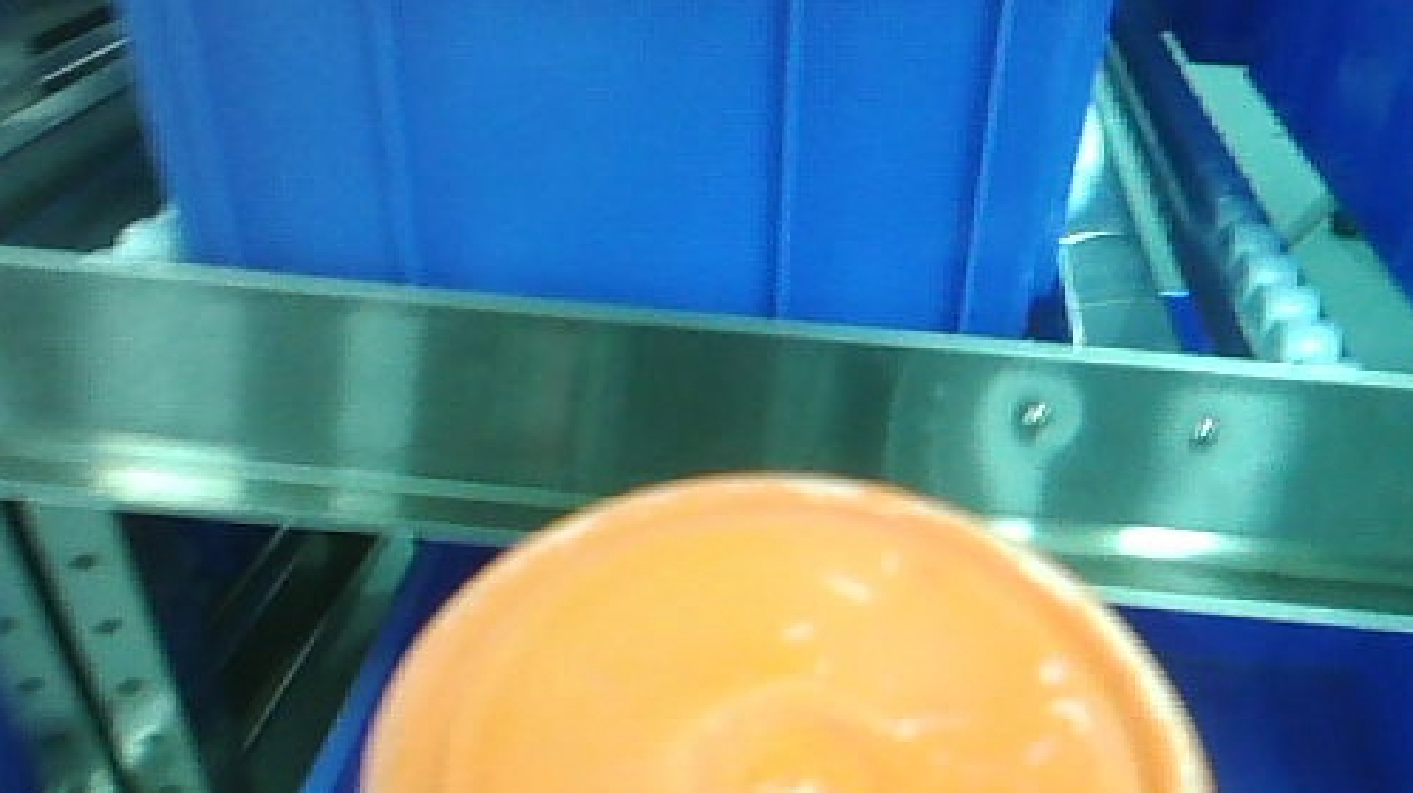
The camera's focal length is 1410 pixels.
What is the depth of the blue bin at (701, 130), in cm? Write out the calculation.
Physical span: about 30.6 cm
Edges: (151, 130), (1077, 130)
Span in the image = 1077 - 151 = 926 px
Depth = focal length * physical span / span in the image = 1410 * 30.6 / 926 = 46.6 cm
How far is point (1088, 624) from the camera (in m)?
0.09
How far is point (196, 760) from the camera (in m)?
0.83
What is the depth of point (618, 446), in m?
0.49
